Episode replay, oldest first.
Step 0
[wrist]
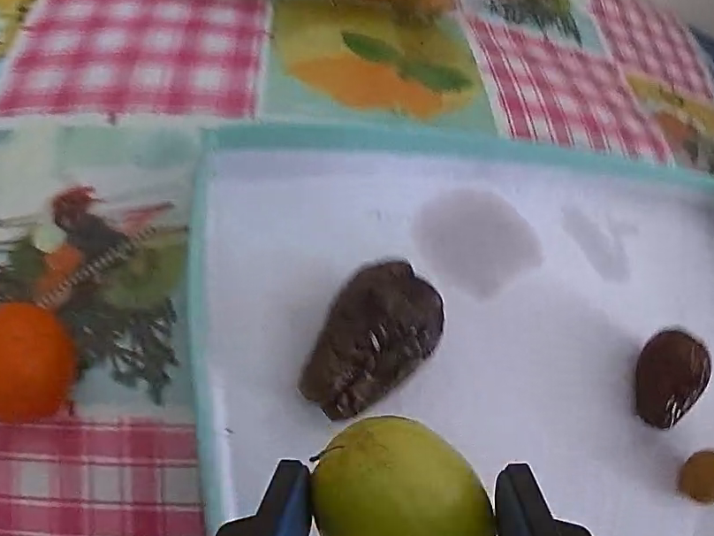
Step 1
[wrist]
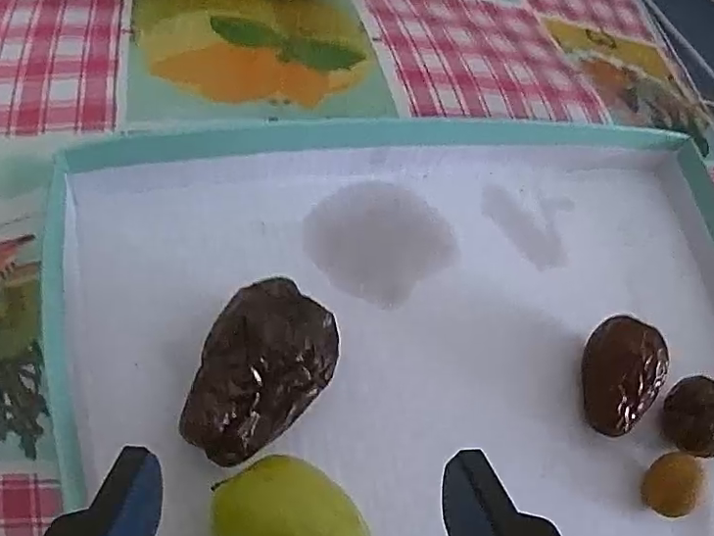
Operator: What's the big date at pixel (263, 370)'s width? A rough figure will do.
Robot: 4 centimeters
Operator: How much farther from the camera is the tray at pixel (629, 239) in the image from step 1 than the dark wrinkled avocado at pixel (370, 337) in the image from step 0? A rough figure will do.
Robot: 9 centimeters
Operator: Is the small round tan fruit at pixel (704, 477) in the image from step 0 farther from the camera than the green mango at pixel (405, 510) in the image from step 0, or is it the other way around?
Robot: the small round tan fruit
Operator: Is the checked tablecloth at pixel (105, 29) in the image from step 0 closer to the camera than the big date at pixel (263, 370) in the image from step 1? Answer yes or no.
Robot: no
